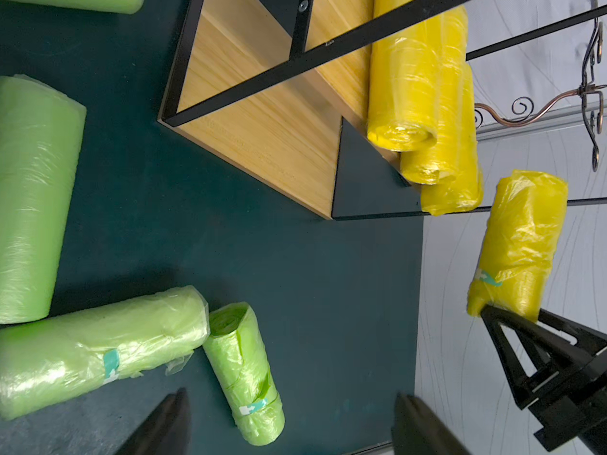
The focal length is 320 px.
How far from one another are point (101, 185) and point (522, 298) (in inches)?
14.64

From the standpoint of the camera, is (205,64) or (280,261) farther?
(280,261)

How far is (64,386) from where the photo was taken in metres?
0.198

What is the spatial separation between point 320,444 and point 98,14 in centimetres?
54.1

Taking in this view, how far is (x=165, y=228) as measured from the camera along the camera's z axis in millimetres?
300

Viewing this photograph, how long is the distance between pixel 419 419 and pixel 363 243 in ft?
1.692

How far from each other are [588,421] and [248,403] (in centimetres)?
27.3

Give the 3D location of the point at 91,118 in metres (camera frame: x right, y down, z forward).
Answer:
(-0.171, -0.082, 0.256)

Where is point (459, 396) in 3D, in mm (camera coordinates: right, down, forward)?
(343, 351, 722)

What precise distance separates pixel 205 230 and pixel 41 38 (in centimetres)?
18.9

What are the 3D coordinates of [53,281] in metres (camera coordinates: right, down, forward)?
(-0.165, 0.034, 0.208)

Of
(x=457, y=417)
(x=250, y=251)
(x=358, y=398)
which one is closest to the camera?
(x=250, y=251)

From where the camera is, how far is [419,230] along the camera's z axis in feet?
2.677

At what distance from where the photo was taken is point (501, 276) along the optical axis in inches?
11.83

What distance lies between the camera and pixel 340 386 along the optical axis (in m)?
0.515

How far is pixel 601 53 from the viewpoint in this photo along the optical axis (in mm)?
573

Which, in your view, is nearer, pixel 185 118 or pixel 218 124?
pixel 185 118

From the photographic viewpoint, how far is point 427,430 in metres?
0.077

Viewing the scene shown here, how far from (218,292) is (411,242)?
0.543 m

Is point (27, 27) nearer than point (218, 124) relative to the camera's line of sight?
Yes

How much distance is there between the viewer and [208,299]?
13.10 inches

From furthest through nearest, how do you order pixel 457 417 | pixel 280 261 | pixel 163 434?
pixel 457 417 > pixel 280 261 > pixel 163 434

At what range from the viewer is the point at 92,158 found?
0.836 ft
